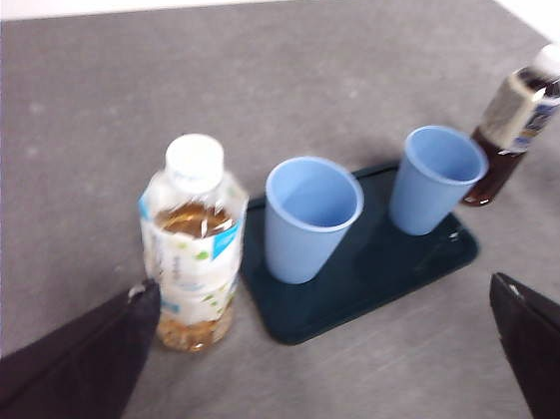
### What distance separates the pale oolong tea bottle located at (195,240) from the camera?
about 0.267 m

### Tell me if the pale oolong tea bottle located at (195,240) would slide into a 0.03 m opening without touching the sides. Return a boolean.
false

